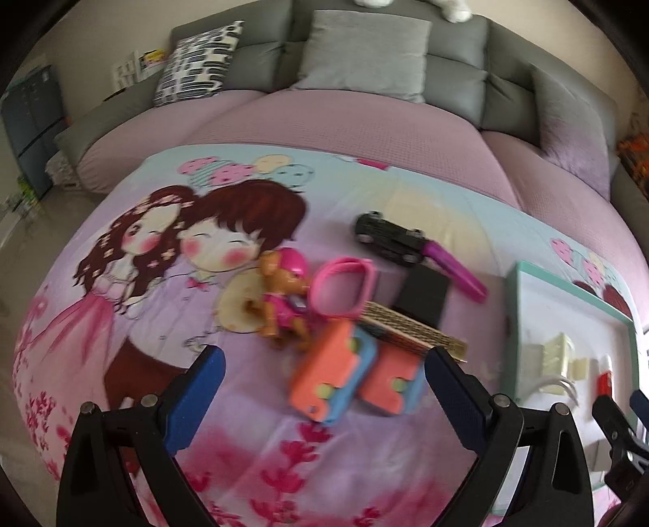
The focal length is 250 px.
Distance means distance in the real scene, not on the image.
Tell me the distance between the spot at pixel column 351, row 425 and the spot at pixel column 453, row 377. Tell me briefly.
About 0.099 m, straight-line.
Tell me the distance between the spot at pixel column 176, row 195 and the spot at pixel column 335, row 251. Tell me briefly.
About 0.233 m, straight-line.
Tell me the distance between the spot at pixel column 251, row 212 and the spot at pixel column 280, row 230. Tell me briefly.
About 0.046 m, straight-line.
